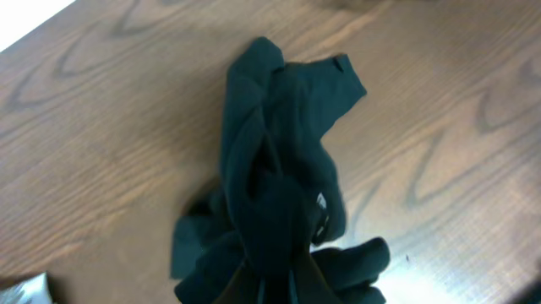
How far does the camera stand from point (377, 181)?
35.9 cm

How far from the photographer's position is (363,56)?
394mm

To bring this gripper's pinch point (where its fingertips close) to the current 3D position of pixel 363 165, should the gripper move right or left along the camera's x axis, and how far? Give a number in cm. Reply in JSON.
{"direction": "right", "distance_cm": 12.1}

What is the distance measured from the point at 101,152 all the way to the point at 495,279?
54.4 cm

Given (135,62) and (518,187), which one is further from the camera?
(135,62)

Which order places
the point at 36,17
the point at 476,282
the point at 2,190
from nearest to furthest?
the point at 476,282 → the point at 2,190 → the point at 36,17

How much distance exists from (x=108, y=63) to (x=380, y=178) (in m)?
0.44

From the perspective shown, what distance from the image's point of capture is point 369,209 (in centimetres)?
35.3

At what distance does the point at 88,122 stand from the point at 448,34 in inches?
21.43

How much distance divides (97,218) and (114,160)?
0.08 meters

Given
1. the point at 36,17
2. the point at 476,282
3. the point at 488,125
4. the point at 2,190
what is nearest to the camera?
the point at 476,282

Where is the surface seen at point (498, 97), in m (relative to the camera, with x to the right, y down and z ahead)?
(0.305, -0.074, 0.367)

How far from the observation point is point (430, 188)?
0.35 meters

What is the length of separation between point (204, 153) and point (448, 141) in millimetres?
330

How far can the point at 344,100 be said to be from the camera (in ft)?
1.24

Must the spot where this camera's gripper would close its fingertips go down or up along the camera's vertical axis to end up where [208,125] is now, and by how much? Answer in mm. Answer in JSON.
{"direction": "up", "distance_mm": 72}

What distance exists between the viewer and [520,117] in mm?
359

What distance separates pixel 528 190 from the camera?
0.34 m

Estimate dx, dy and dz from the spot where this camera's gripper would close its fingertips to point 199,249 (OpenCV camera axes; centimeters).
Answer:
(-9.2, 9.1, 25.6)

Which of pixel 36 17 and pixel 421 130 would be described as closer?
pixel 421 130

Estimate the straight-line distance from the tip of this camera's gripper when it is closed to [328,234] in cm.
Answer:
26.5

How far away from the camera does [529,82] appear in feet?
1.21

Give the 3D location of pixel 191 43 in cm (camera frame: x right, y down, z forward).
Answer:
(-12.5, -16.8, 42.1)

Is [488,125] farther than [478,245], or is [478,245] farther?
[488,125]

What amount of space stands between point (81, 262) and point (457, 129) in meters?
0.54

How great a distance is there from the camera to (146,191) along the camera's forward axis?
1.252 feet

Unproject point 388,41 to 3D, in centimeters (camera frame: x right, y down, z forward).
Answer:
(16.8, -16.0, 39.5)
